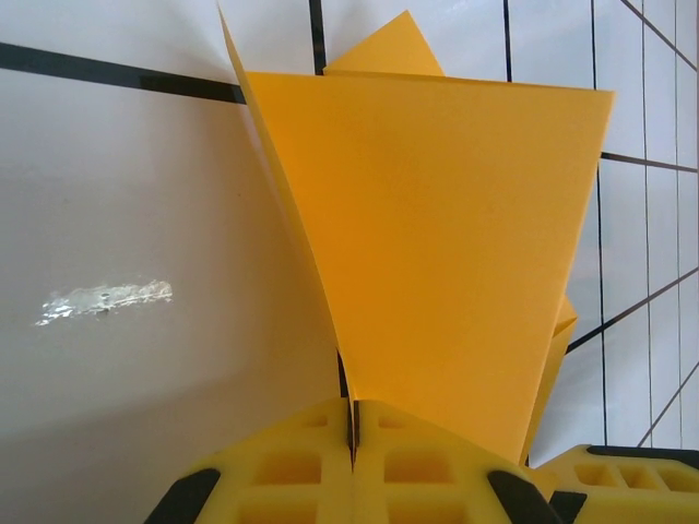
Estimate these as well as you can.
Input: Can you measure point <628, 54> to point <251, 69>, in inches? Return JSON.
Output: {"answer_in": 11.5}
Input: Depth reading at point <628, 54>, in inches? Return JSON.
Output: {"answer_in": 11.0}
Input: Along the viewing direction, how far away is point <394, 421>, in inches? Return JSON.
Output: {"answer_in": 3.1}
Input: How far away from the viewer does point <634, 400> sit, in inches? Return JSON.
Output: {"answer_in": 11.6}
